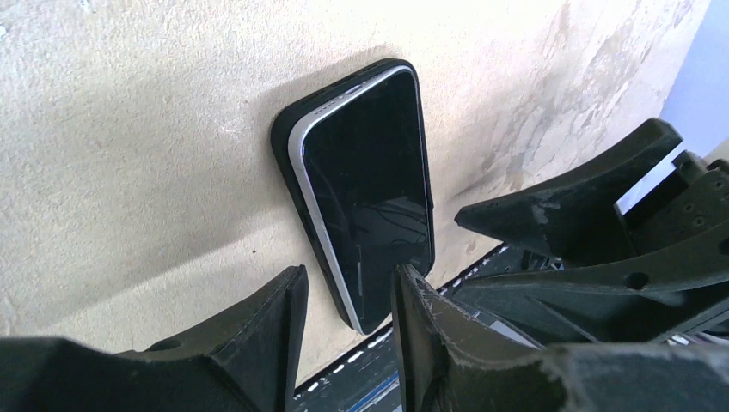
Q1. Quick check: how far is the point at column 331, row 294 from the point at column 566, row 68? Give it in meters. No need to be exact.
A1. I'd say 0.25 metres.

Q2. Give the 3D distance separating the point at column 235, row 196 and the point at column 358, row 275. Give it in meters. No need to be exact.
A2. approx 0.08 metres

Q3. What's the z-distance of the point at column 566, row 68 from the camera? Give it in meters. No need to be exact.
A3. Roughly 0.29 metres.

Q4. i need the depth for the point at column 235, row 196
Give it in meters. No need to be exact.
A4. The camera is 0.15 metres from the point at column 235, row 196.

